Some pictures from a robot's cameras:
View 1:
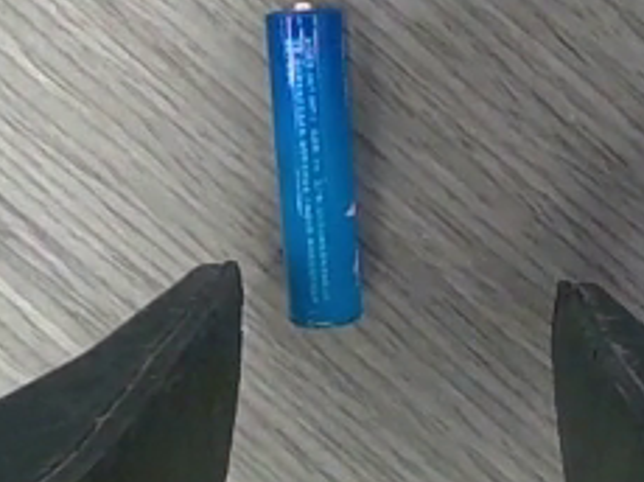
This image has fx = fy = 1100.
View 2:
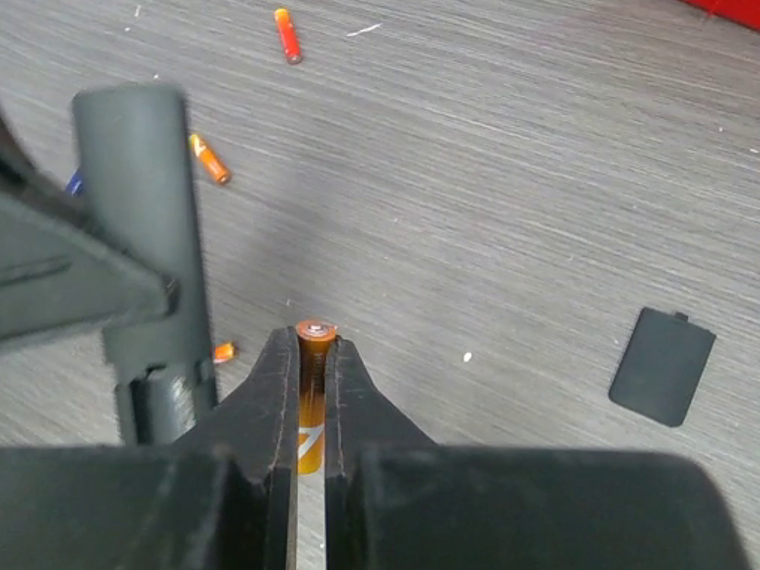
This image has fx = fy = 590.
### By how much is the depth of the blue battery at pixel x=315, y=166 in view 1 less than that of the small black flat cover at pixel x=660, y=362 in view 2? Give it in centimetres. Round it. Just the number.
17

